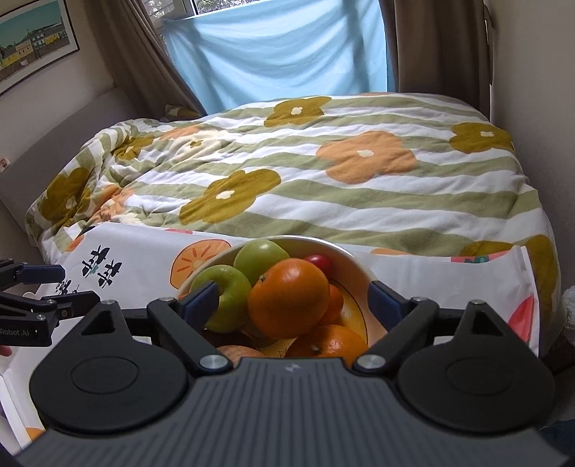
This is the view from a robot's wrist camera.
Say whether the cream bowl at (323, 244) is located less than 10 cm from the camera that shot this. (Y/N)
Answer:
N
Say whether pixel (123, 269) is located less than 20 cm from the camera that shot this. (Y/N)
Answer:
N
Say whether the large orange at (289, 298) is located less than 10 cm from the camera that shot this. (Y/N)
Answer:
N
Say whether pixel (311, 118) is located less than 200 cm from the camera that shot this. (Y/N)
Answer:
Y
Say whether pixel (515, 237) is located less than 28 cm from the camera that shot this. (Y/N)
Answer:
N
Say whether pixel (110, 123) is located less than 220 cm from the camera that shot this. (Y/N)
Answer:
Y
